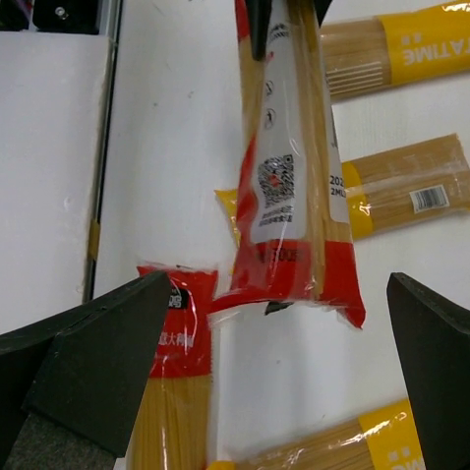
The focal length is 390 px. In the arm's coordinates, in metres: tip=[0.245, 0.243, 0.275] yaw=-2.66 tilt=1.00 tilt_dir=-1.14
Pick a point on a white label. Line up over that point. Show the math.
White label: pixel (428, 199)
Going straight down, the gripper lands at: (275, 280)
Gap right in the image ≈ 0.163 m
Gap up in the image ≈ 0.083 m
Image right, in the arm's axes = (cos(yaw), sin(yaw)) = (cos(-2.66), sin(-2.66)) = (-0.886, -0.463)
Image up, in the arm's axes = (-sin(yaw), cos(yaw)) = (0.463, -0.886)
Move = gap right * image right + gap up * image up = 0.163 * (-0.886, -0.463) + 0.083 * (0.463, -0.886) = (-0.106, -0.149) m
Goal = tip + move = (0.245, 0.243) + (-0.106, -0.149) = (0.139, 0.094) m
Length of the move = sqrt((-0.106)^2 + (-0.149)^2) = 0.183 m
Lined up before the move (within 0.02 m)? 0.183 >= 0.02, so no
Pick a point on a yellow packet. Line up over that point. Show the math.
Yellow packet: pixel (384, 51)
Going straight down, the gripper lands at: (275, 280)
Gap right in the image ≈ 0.122 m
Gap up in the image ≈ 0.247 m
Image right, in the arm's axes = (cos(yaw), sin(yaw)) = (cos(-2.66), sin(-2.66)) = (-0.886, -0.463)
Image up, in the arm's axes = (-sin(yaw), cos(yaw)) = (0.463, -0.886)
Move = gap right * image right + gap up * image up = 0.122 * (-0.886, -0.463) + 0.247 * (0.463, -0.886) = (0.006, -0.275) m
Goal = tip + move = (0.245, 0.243) + (0.006, -0.275) = (0.251, -0.032) m
Length of the move = sqrt(0.006^2 + (-0.275)^2) = 0.275 m
Lined up before the move (within 0.02 m)? 0.275 >= 0.02, so no
